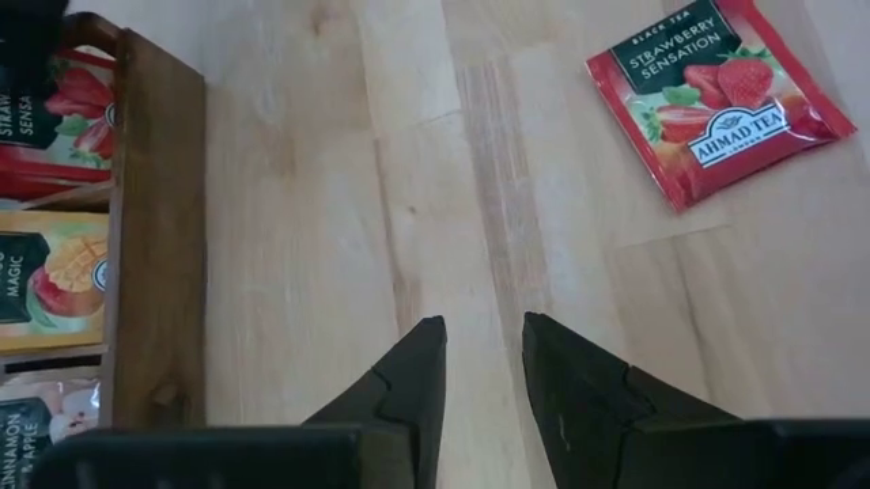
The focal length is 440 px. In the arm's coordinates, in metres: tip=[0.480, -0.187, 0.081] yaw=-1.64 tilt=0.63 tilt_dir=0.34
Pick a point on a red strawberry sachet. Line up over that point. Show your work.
Red strawberry sachet: pixel (714, 88)
Spot straight below the gripper: (517, 334)
Error right in the image ~ 0.082 m
Error up in the image ~ 0.092 m
Image right, in the arm's axes = (cos(yaw), sin(yaw)) = (cos(-1.64), sin(-1.64)) = (-0.069, -0.998)
Image up, in the arm's axes = (-sin(yaw), cos(yaw)) = (0.998, -0.069)
Move = error right * image right + error up * image up = 0.082 * (-0.069, -0.998) + 0.092 * (0.998, -0.069) = (0.086, -0.088) m
Goal = tip + move = (0.480, -0.187) + (0.086, -0.088) = (0.566, -0.275) m
Length of the move = sqrt(0.086**2 + (-0.088)**2) = 0.123 m
Lined up already (within 0.02 m)? 0.123 >= 0.02, so no
